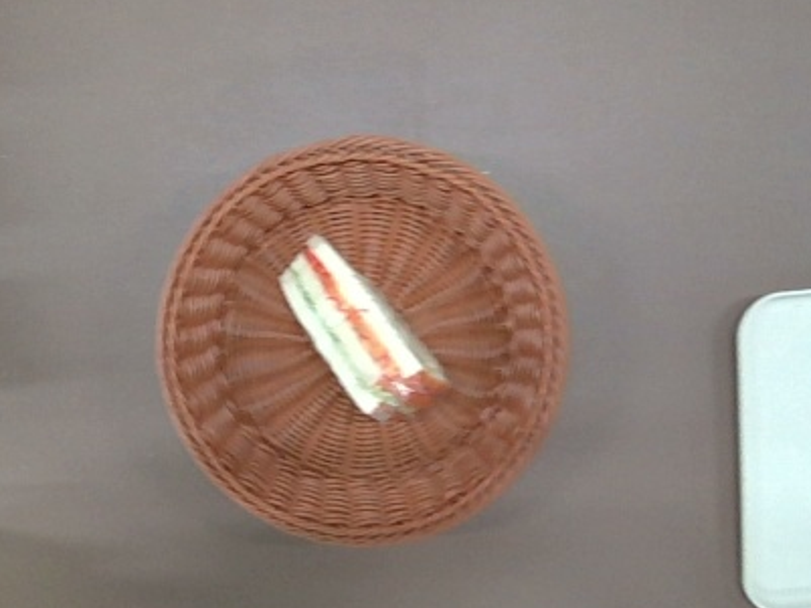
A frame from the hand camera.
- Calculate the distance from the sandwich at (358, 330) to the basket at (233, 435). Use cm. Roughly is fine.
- About 15 centimeters apart.
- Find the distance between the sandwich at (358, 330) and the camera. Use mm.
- About 512 millimeters.
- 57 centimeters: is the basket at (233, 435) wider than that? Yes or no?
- No.
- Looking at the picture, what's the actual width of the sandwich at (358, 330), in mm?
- It's about 55 millimeters across.
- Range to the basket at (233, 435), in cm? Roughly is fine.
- I'd say 60 centimeters.
